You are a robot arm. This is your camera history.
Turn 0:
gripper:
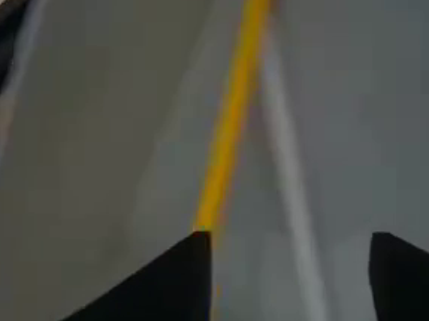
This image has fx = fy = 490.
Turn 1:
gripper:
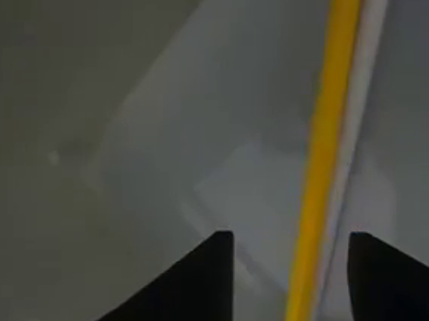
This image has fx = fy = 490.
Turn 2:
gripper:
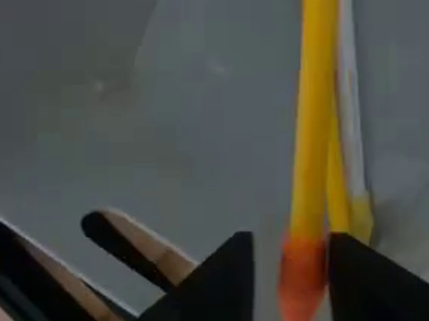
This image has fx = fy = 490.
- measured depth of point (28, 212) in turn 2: 155 millimetres.
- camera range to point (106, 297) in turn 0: 74 millimetres.
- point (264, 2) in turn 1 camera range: 144 millimetres.
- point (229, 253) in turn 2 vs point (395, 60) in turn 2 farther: Point (395, 60) in turn 2.
